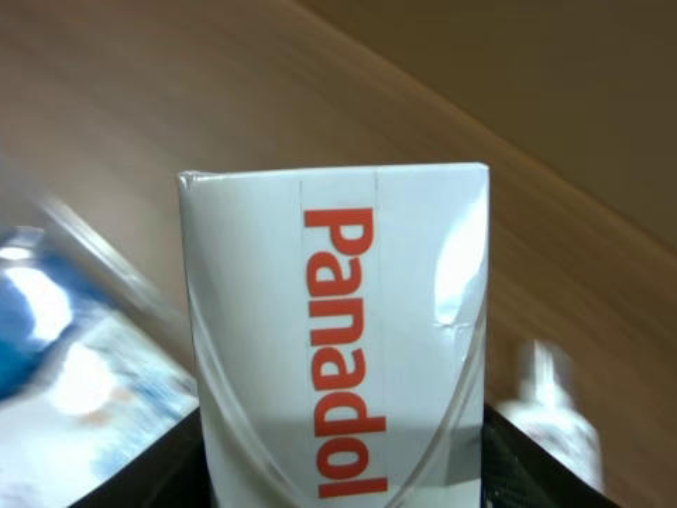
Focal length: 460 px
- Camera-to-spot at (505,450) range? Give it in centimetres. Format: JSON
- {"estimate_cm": 6.9}
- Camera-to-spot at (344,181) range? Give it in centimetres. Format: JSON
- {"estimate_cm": 6.9}
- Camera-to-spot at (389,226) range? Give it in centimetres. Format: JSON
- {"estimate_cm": 7.0}
